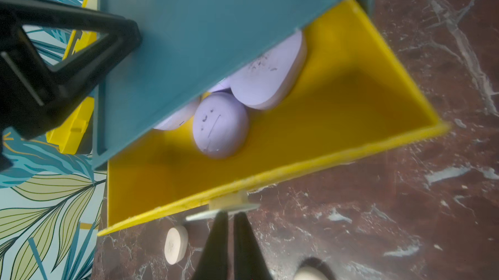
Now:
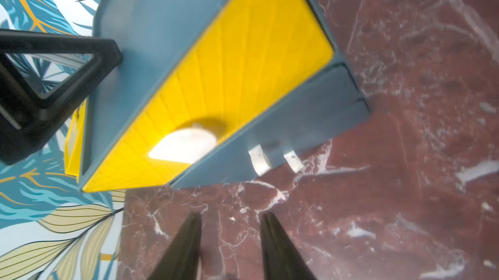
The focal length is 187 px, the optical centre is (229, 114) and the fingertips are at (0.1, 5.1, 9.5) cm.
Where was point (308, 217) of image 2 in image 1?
[295, 202]
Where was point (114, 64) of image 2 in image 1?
[133, 46]
